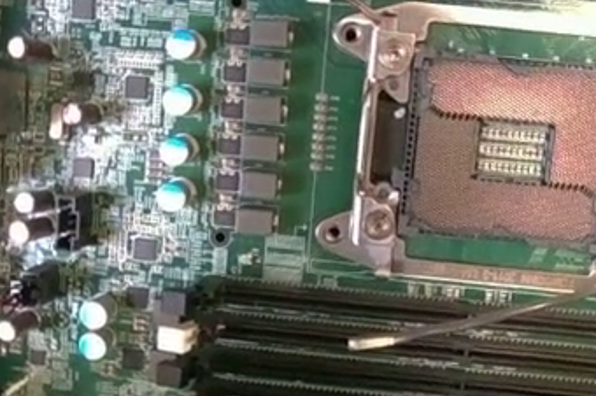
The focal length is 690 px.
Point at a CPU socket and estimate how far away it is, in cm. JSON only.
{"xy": [488, 148], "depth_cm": 19.3}
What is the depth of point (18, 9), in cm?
19.5
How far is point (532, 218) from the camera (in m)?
0.194
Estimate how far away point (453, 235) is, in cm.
19.5
